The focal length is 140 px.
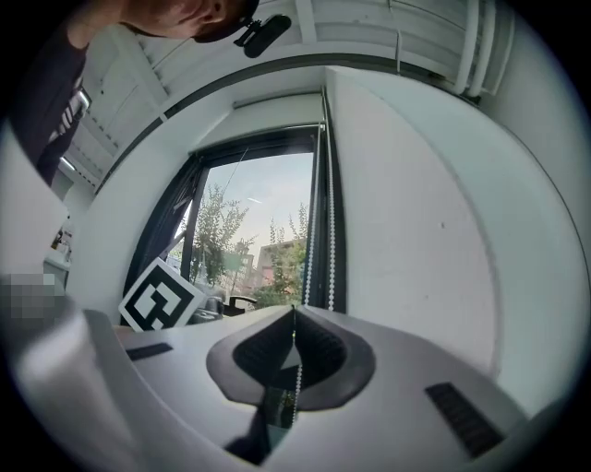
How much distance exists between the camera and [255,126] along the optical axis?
573 millimetres

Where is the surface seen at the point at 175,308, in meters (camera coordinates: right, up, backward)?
(-0.094, -0.055, -0.079)

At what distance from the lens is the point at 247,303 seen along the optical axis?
503mm

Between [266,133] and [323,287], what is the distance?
0.645 metres

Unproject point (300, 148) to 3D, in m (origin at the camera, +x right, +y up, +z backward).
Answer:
(0.012, 0.414, -0.583)

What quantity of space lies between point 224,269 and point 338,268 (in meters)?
0.508

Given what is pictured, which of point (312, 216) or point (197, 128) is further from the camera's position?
point (197, 128)

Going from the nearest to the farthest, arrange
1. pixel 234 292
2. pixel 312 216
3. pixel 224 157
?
1. pixel 312 216
2. pixel 234 292
3. pixel 224 157

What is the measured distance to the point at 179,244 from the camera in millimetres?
586

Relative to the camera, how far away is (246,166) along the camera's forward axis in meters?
0.660

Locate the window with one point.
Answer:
(250, 241)

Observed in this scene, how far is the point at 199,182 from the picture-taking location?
2.179 feet

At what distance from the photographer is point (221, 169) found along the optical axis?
0.687m

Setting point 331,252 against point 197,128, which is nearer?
point 331,252

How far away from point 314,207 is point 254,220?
1.080 ft

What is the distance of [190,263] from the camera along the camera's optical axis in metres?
0.593

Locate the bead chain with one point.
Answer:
(311, 242)

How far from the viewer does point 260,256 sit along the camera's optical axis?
54.4 cm

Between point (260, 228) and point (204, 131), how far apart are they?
776 millimetres
